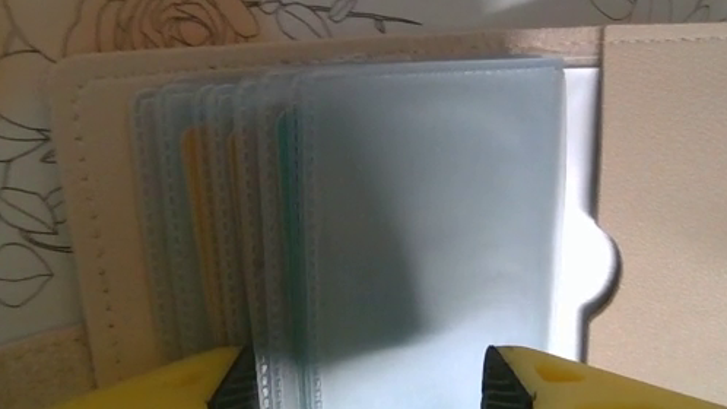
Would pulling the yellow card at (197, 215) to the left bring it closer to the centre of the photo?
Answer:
no
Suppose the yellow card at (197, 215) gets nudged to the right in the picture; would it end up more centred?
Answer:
yes
